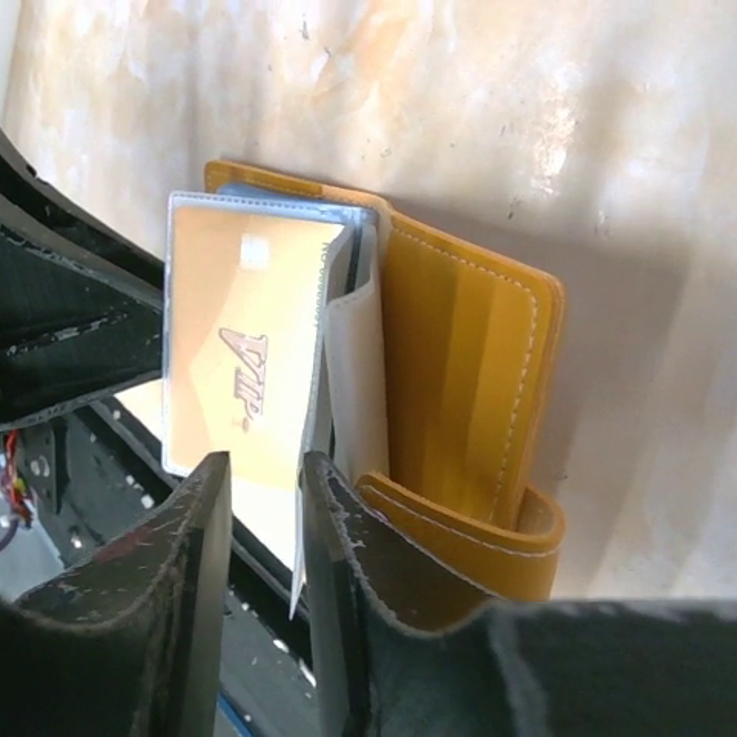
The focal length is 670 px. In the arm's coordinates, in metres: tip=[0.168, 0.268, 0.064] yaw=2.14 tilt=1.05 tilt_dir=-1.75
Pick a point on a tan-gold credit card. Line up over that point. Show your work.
Tan-gold credit card: at (244, 244)
Spot straight below the gripper: (391, 429)
Gap right in the picture ≈ -0.043 m
Gap up in the picture ≈ 0.046 m
Picture right, in the arm's axes = (cos(yaw), sin(yaw)) = (cos(2.14), sin(2.14)) = (-0.539, 0.842)
Picture up, in the arm's axes = (-sin(yaw), cos(yaw)) = (-0.842, -0.539)
Move = gap right * picture right + gap up * picture up = -0.043 * (-0.539, 0.842) + 0.046 * (-0.842, -0.539) = (-0.016, -0.061) m
Goal = tip + move = (0.168, 0.268) + (-0.016, -0.061) = (0.152, 0.207) m
Length of the move = sqrt((-0.016)^2 + (-0.061)^2) = 0.063 m
Lined up before the move (within 0.02 m)? 0.063 >= 0.02, so no
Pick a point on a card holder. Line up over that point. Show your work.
Card holder: at (472, 306)
Spot straight below the gripper: (391, 429)
Gap right in the picture ≈ 0.023 m
Gap up in the picture ≈ 0.035 m
Picture right, in the arm's axes = (cos(yaw), sin(yaw)) = (cos(2.14), sin(2.14)) = (-0.539, 0.842)
Picture up, in the arm's axes = (-sin(yaw), cos(yaw)) = (-0.842, -0.539)
Move = gap right * picture right + gap up * picture up = 0.023 * (-0.539, 0.842) + 0.035 * (-0.842, -0.539) = (-0.042, 0.001) m
Goal = tip + move = (0.168, 0.268) + (-0.042, 0.001) = (0.126, 0.269) m
Length of the move = sqrt((-0.042)^2 + 0.001^2) = 0.042 m
Lined up before the move (within 0.02 m)? 0.042 >= 0.02, so no
